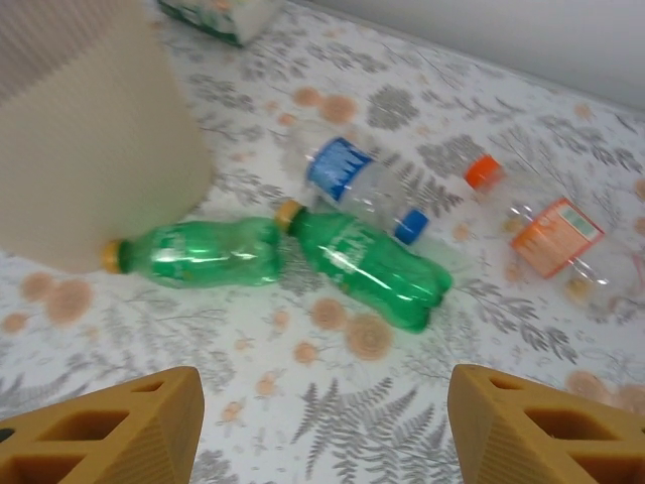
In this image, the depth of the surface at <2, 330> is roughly 14.9 inches.
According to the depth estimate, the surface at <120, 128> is 11.4 inches from the camera.
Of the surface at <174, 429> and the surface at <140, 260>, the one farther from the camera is the surface at <140, 260>.
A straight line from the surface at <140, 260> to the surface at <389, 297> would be 8.5 inches long.
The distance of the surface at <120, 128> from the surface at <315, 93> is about 9.3 inches.
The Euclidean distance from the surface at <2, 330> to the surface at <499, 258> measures 18.7 inches.
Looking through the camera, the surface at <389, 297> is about 12.2 inches away.
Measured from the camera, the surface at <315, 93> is 18.0 inches away.
